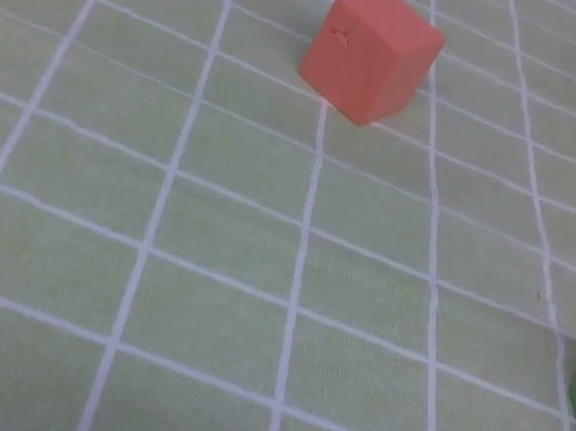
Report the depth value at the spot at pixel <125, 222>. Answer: about 28.1 centimeters
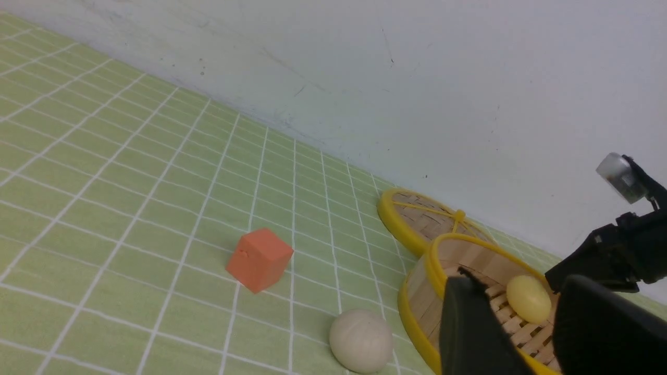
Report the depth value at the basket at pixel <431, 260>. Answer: about 46.0 centimeters
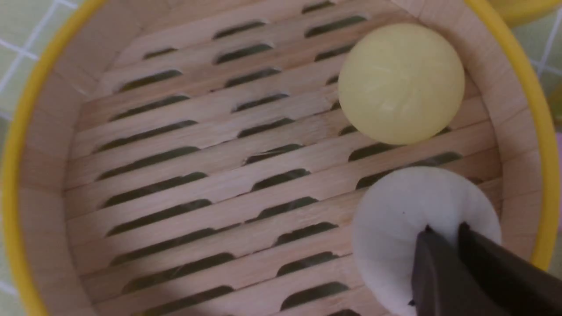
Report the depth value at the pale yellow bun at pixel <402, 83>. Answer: about 16.7 centimeters
